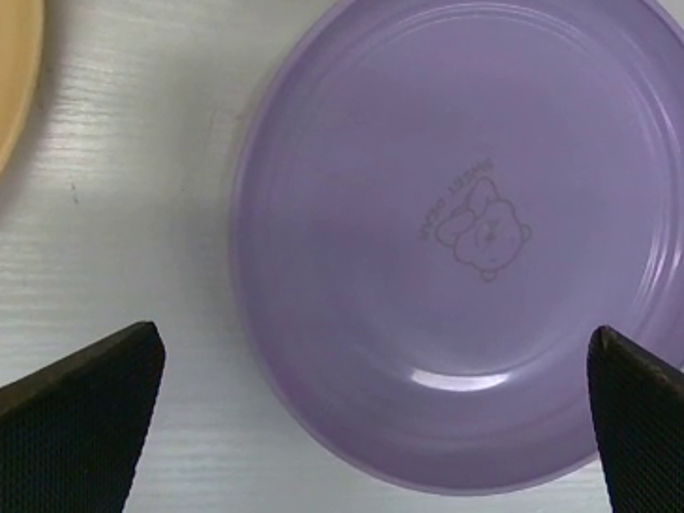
Input: Which is farther from the spot the photo was taken from, point column 310, row 257 or point column 25, row 70?
(A) point column 25, row 70 (B) point column 310, row 257
Output: (B) point column 310, row 257
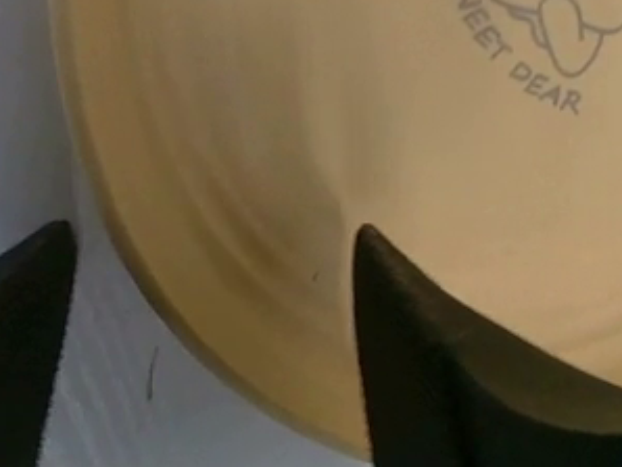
Input: Which is farther from the spot the photo was taken from, point column 383, row 276 or point column 113, row 380?
(A) point column 383, row 276 (B) point column 113, row 380
Output: (B) point column 113, row 380
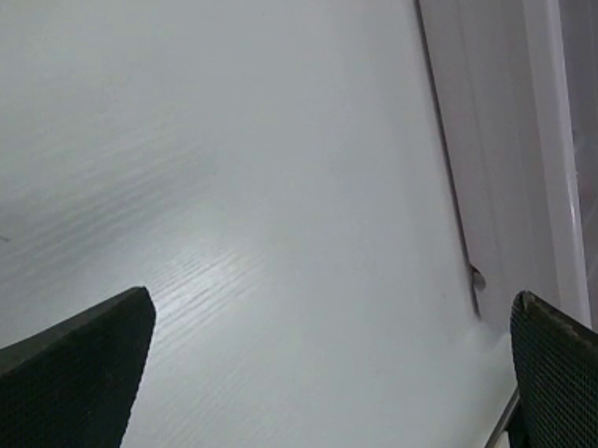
Input: Which is farther from the spot the photo was taken from, point column 298, row 25 or point column 427, row 301?
(A) point column 427, row 301 (B) point column 298, row 25
Output: (A) point column 427, row 301
